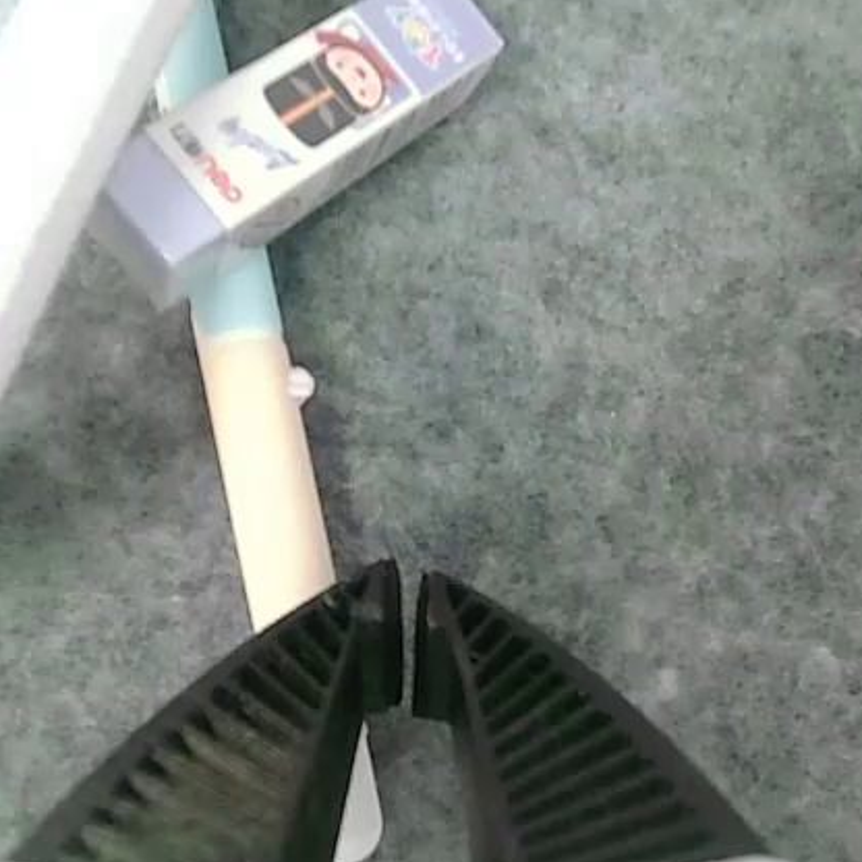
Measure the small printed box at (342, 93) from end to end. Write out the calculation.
True span ≈ 6.1 cm
Edges: (110, 248), (473, 7)
Span in pixels = √((473 - 110)² + (248 - 7)²) = 436 px
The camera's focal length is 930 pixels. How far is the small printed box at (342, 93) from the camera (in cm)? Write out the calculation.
Distance = focal length · true span / span in pixels = 930 · 6.1 / 436 = 13.0 cm
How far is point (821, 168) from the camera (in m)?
0.152
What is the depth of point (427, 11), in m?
0.131
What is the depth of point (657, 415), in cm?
14.6
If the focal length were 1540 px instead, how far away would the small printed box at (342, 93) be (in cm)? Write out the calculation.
Distance = focal length · true span / span in pixels = 1540 · 6.1 / 436 = 21.5 cm
